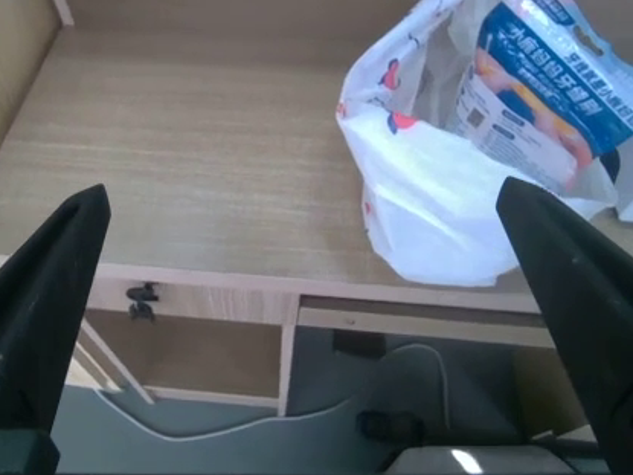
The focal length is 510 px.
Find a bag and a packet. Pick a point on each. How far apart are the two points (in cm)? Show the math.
Bag: at (432, 179), depth ≈ 37.1 cm
Packet: at (554, 101), depth ≈ 37.3 cm
Gap in the image plane ≈ 10.9 cm
Depth gap = 37.3 - 37.1 = 0.2 cm
Total distance = √(gap in the image plane² + depth gap²) = √(10.9² + 0.2²) = 10.9 cm
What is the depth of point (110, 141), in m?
0.523
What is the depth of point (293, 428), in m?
1.035
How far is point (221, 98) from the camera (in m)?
0.557
